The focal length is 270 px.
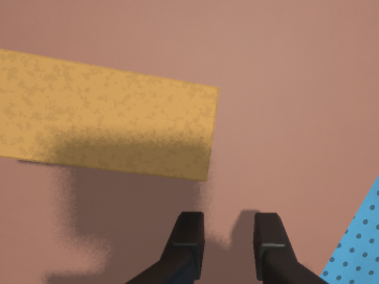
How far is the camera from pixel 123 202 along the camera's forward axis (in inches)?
4.96

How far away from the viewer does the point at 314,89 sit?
0.12 m

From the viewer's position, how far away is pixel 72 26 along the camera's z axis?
122 mm

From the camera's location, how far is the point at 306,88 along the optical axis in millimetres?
120

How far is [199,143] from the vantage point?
3.96 inches

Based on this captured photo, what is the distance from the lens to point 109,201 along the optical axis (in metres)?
0.13

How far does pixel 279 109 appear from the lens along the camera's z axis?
4.76 inches

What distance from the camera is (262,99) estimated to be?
12.1 cm

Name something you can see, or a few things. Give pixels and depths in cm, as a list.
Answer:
- box [99,117]: 10.1 cm
